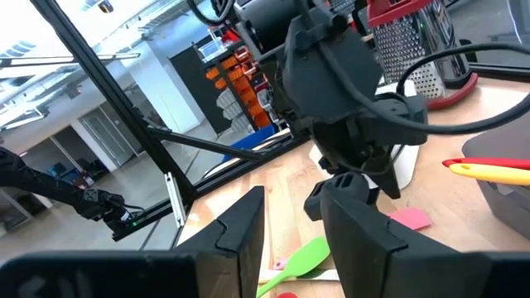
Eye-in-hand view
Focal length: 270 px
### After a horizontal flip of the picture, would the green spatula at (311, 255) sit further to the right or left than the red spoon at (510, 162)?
Right.

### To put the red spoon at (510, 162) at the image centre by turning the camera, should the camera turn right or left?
Right.

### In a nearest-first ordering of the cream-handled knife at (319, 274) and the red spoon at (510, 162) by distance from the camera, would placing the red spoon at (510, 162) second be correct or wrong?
Wrong.

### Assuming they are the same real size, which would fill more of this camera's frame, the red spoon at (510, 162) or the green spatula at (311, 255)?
The red spoon.

